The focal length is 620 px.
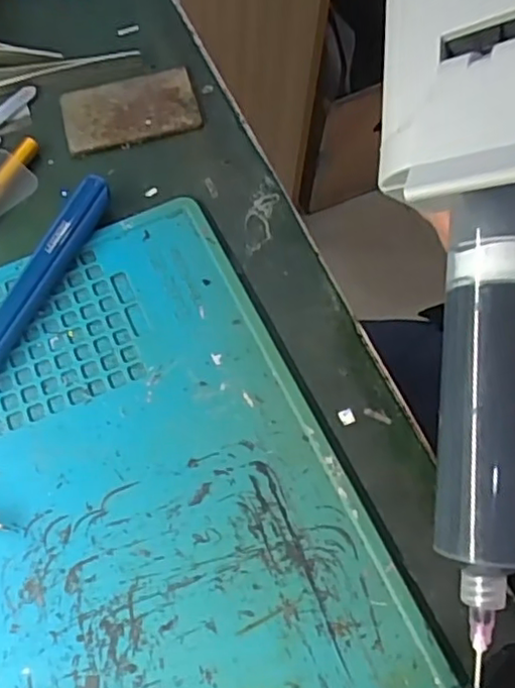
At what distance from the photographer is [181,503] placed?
20.7 centimetres

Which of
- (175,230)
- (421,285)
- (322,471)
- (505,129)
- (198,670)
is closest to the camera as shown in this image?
(505,129)

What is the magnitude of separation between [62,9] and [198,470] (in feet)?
0.837

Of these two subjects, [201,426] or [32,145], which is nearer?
[201,426]

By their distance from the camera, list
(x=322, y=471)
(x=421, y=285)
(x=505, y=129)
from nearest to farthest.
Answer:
(x=505, y=129)
(x=322, y=471)
(x=421, y=285)

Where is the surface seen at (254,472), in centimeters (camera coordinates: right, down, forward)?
(-0.1, 4.5, 21.3)

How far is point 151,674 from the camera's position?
0.598 ft

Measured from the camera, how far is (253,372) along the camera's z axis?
23.0 centimetres

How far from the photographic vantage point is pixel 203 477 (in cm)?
21.2

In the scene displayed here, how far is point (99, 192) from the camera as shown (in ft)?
0.825

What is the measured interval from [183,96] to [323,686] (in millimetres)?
245

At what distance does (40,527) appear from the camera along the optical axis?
0.658 feet

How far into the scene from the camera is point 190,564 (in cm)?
19.8

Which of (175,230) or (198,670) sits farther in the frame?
(175,230)

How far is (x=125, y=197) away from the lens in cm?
26.7

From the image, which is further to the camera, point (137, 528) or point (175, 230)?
point (175, 230)

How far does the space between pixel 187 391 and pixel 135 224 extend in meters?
0.078

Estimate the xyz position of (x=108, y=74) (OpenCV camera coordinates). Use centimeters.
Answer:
(-7.0, -12.5, 29.5)

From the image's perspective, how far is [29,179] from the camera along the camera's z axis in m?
0.261

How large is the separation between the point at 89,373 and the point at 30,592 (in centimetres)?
8.0

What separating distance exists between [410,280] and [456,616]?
3.234 ft

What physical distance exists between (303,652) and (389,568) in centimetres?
3.8

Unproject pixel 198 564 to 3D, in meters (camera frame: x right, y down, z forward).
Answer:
(-0.020, 0.073, 0.199)
